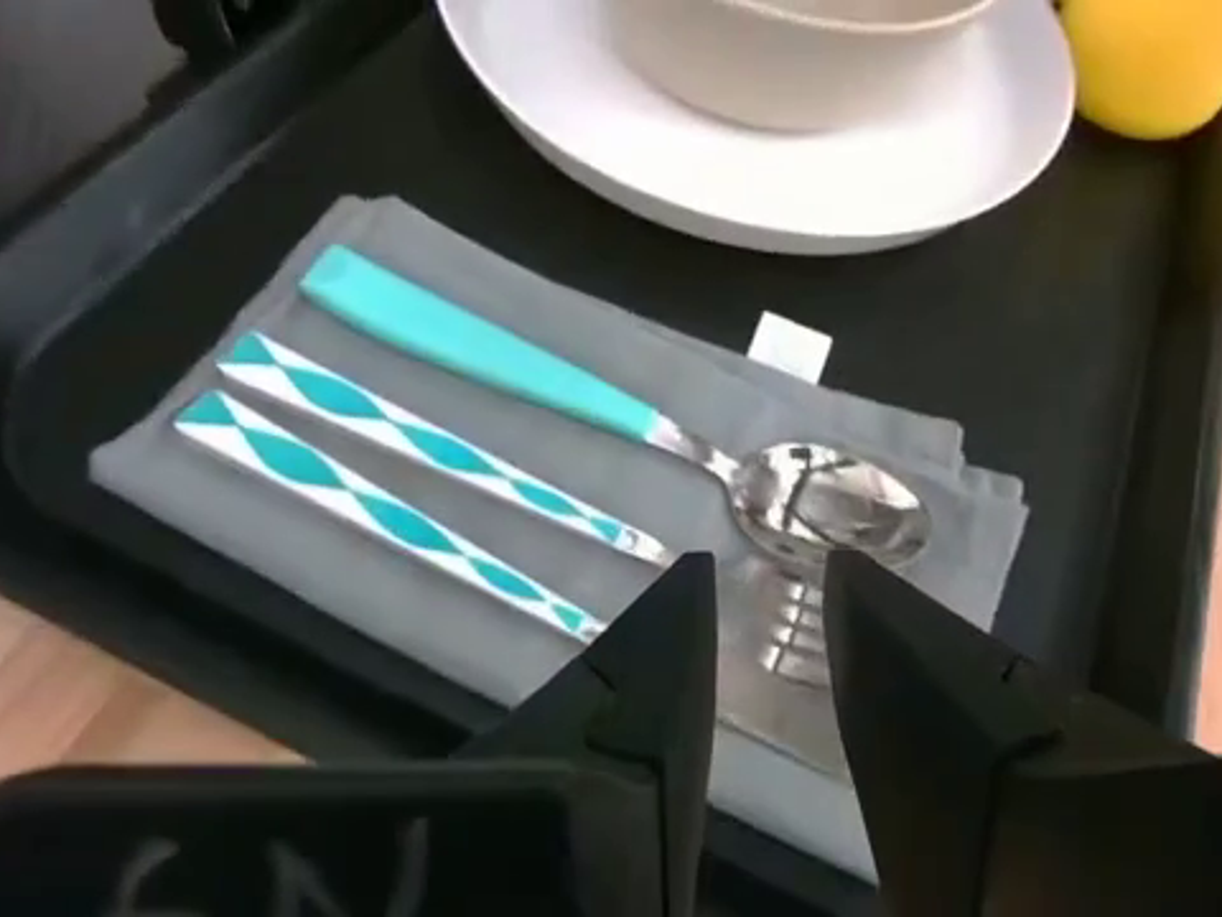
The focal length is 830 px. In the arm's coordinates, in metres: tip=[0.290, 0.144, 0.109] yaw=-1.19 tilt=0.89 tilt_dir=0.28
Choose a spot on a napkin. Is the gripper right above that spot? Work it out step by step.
Napkin: at (202, 472)
Going straight down, the gripper lands at: (691, 766)
Error right in the picture: about -0.132 m
Error up in the picture: about 0.067 m
Picture right, in the arm's axes = (cos(yaw), sin(yaw)) = (cos(-1.19), sin(-1.19)) = (0.372, -0.928)
Picture up, in the arm's axes = (-sin(yaw), cos(yaw)) = (0.928, 0.372)
Move = error right * picture right + error up * picture up = -0.132 * (0.372, -0.928) + 0.067 * (0.928, 0.372) = (0.013, 0.147) m
New position = tip + move = (0.290, 0.144) + (0.013, 0.147) = (0.303, 0.291) m
Distance to move = sqrt(0.013^2 + 0.147^2) = 0.148 m
Lined up (within 0.02 m)? 0.148 >= 0.02, so no
